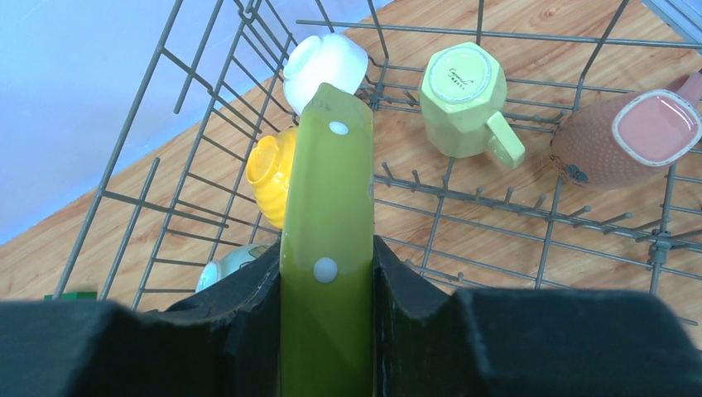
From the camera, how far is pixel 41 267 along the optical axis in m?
0.587

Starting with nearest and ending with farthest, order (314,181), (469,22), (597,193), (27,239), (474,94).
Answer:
(314,181)
(474,94)
(597,193)
(469,22)
(27,239)

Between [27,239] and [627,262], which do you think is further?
[27,239]

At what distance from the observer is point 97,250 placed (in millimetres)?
562

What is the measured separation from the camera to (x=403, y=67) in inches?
17.88

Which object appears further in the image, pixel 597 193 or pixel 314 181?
pixel 597 193

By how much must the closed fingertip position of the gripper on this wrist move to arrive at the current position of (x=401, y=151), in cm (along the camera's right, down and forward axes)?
(7.6, -7.5, 30.5)

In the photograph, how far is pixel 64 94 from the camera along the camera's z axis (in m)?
0.448

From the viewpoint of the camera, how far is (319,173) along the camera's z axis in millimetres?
109

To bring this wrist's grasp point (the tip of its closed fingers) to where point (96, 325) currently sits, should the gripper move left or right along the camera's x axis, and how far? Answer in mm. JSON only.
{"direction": "left", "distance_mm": 19}

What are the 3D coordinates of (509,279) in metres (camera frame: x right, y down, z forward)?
(0.174, 0.090, 0.380)

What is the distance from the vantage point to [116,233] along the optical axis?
0.560 meters

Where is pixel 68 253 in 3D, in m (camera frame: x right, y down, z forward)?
(-0.459, 0.094, 0.579)

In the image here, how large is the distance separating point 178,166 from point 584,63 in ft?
1.895

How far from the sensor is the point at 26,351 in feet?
0.102

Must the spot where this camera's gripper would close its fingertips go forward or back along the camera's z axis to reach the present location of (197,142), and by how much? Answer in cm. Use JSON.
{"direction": "forward", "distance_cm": 19.6}

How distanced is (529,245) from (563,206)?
0.056 m

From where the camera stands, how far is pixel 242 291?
0.278ft

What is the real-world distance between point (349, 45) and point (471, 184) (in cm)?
21.1

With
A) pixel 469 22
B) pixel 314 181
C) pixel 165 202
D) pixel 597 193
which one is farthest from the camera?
pixel 165 202

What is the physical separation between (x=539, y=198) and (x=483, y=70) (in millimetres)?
176

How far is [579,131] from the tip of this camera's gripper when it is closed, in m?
0.255

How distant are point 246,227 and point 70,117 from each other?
0.921 ft

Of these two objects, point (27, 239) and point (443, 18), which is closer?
point (443, 18)

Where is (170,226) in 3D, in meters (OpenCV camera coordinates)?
(-0.267, 0.045, 0.533)

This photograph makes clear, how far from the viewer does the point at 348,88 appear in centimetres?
38.5

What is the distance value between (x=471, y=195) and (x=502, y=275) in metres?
0.092
